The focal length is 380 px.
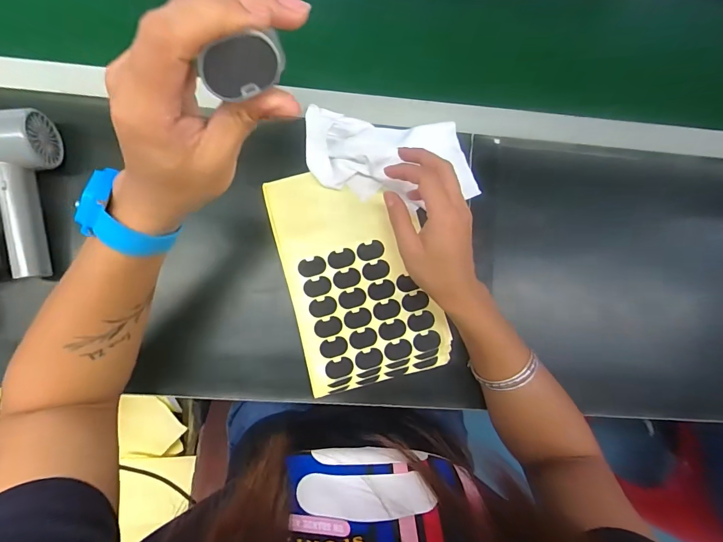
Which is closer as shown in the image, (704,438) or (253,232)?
(253,232)

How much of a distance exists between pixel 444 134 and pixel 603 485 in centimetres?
36.2

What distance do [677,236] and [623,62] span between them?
458mm

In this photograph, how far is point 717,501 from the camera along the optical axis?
0.66 meters

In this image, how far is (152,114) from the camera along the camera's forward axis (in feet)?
0.52

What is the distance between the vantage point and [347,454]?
30.8 centimetres

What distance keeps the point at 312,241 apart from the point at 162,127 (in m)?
0.24

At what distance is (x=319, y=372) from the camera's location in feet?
1.29

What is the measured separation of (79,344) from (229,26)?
0.23 meters

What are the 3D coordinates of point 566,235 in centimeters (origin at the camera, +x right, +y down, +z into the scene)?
(65.5, -11.4, 120.9)

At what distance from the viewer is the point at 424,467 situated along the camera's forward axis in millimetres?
290

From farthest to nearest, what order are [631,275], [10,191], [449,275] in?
[631,275] → [10,191] → [449,275]

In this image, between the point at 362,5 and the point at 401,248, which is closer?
the point at 401,248

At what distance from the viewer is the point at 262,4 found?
0.495 feet

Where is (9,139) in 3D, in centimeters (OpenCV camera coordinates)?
(-31.7, -11.8, 34.1)

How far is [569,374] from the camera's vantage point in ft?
2.98

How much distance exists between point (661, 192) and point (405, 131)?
2.412 ft

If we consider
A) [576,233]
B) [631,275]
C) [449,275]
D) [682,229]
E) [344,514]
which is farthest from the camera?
[576,233]

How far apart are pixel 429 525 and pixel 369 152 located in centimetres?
32.7

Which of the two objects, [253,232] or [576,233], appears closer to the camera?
[253,232]

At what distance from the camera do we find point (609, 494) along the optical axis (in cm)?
31.6

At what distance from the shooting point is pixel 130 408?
706 mm

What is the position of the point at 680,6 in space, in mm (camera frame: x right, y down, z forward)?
(678, -561, 805)
